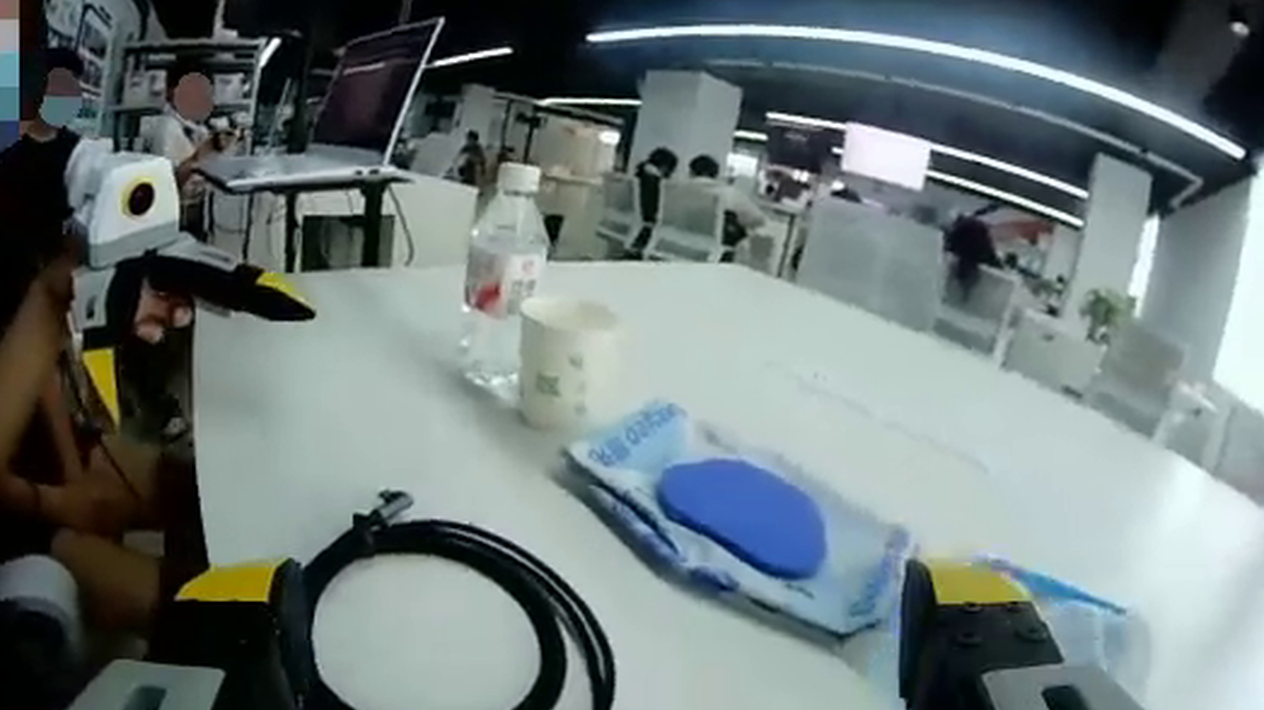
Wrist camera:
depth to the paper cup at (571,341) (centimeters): 33.2
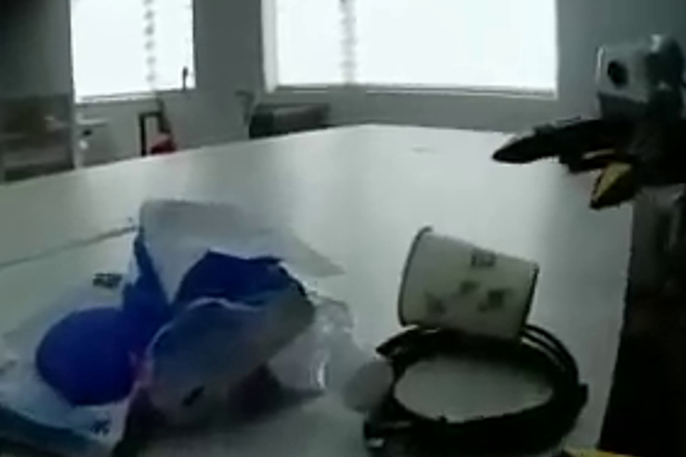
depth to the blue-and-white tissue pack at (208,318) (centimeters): 24.5
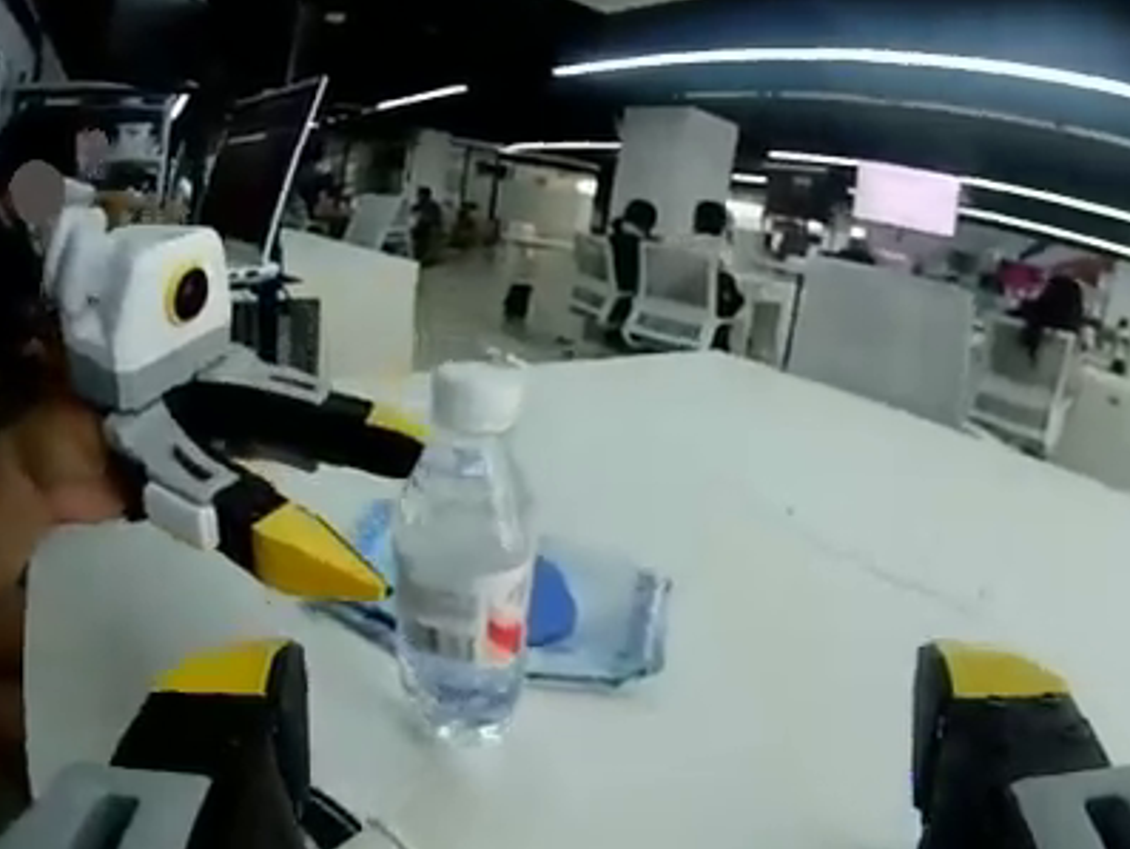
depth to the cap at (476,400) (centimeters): 20.4
